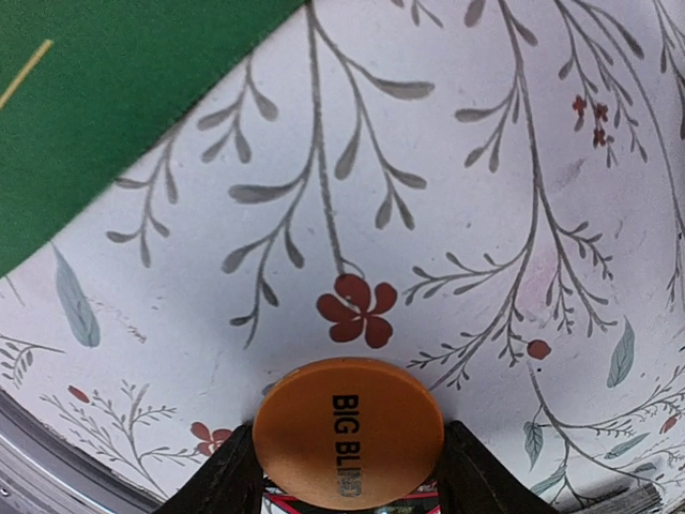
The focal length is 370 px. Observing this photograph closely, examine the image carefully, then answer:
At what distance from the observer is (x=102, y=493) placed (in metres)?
0.12

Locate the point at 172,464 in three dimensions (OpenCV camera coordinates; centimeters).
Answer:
(-5.8, 7.1, 10.0)

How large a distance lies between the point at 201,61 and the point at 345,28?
2.6cm

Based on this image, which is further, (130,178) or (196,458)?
(196,458)

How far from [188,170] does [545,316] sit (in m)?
0.09

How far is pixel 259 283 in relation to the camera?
0.243 ft

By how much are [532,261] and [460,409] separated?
0.145 feet

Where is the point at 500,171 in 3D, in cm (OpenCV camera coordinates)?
(3.0, -1.6, 6.5)

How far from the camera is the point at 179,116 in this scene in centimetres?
6.0

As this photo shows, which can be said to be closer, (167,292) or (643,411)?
(167,292)

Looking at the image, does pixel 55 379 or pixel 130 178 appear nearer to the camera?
pixel 130 178

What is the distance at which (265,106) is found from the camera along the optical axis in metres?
0.06

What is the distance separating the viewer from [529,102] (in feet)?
0.20

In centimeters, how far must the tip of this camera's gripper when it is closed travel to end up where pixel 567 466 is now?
9.0

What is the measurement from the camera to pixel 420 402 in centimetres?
8.0

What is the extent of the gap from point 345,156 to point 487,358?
58mm

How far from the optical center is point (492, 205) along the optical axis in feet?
0.22

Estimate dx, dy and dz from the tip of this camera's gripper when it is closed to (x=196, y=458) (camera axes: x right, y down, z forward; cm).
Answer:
(-4.9, 1.3, 0.5)

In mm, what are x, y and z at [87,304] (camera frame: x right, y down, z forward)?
(-66, 13, 77)

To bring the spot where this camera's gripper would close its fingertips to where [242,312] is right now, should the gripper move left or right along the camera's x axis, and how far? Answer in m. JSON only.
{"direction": "left", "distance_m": 0.024}

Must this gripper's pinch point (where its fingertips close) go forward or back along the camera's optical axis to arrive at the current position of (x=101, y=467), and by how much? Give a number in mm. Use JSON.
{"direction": "forward", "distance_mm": 31}

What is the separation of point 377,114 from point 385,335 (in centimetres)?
4.6

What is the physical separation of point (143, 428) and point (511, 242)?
4.54 inches

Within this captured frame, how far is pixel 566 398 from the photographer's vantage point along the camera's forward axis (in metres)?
0.09

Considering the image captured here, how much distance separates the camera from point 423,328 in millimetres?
78
